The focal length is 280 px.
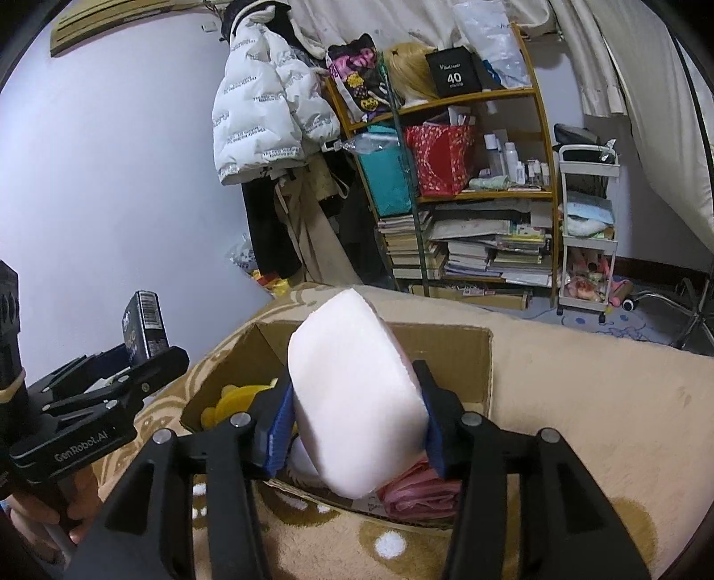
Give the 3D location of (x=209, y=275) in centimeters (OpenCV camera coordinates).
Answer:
(-67.2, -9.6, 114.3)

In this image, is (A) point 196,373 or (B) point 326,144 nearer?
(A) point 196,373

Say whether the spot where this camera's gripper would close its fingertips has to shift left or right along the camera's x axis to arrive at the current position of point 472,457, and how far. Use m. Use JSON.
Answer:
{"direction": "right", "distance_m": 0.029}

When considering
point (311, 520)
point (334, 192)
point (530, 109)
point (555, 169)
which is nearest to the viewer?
point (311, 520)

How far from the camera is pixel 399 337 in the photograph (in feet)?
0.753

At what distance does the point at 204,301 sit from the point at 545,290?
142.6 centimetres

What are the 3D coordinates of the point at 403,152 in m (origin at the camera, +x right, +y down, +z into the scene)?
(0.154, -0.469, 0.802)

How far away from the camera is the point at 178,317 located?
106.4 centimetres

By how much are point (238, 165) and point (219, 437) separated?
85.6cm

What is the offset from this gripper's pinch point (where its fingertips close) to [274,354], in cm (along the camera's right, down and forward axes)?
(-9.9, 3.3, 18.8)

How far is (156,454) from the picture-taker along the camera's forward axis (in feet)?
0.176

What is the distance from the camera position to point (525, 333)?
0.306 meters

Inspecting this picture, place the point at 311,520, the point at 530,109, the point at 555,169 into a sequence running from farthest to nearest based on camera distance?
the point at 530,109 → the point at 555,169 → the point at 311,520

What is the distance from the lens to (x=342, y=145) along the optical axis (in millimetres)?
857

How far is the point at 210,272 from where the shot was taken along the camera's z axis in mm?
1144

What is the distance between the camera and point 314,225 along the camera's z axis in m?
1.103

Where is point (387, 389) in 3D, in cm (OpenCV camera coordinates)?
(1.0, 3.1, 8.7)

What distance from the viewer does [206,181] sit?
3.447 ft

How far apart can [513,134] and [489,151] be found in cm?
17.1

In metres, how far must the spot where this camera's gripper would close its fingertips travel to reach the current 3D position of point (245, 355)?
0.194

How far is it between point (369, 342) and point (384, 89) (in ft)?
3.289

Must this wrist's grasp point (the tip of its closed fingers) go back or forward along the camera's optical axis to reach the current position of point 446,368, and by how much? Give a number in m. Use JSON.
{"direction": "forward", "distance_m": 0.101}

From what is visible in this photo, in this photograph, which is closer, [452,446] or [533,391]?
[452,446]

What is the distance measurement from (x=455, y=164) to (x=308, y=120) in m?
0.511

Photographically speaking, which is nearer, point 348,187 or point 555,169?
point 555,169

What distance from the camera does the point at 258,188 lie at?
0.979 m

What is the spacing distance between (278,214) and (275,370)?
2.847 feet
